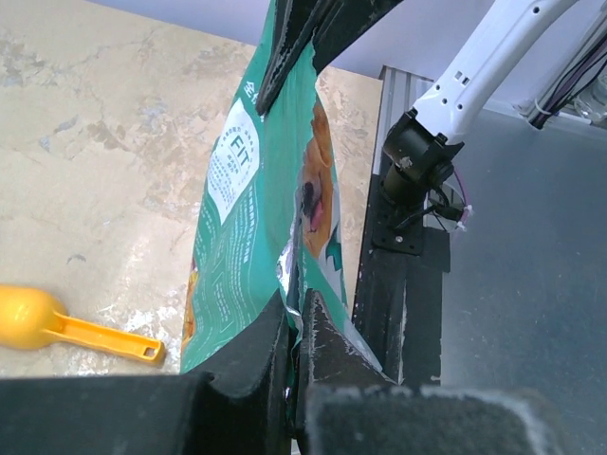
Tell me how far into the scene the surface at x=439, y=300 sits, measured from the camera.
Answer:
Approximately 20.6 in.
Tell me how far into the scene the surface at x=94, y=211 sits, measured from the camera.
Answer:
Approximately 20.7 in.
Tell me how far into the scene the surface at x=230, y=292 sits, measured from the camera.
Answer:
Approximately 7.1 in.
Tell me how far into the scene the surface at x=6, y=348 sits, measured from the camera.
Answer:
Approximately 16.9 in.
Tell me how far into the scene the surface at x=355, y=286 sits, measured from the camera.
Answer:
Approximately 20.6 in.
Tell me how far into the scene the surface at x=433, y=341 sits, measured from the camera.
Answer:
Approximately 19.3 in.
